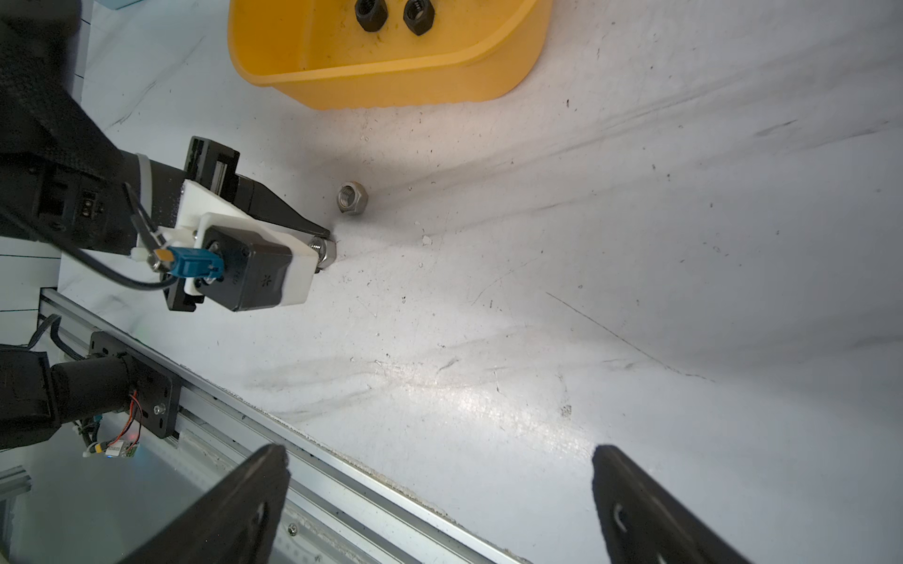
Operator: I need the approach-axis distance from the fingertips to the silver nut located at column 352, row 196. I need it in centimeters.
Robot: Around 20.9 cm
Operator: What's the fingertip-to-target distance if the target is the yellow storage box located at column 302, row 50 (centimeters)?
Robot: Around 34.5 cm
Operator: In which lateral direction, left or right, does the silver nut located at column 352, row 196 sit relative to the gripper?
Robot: Left
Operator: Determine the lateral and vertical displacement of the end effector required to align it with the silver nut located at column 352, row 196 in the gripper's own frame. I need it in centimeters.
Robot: 7.7 cm to the left and 2.8 cm up
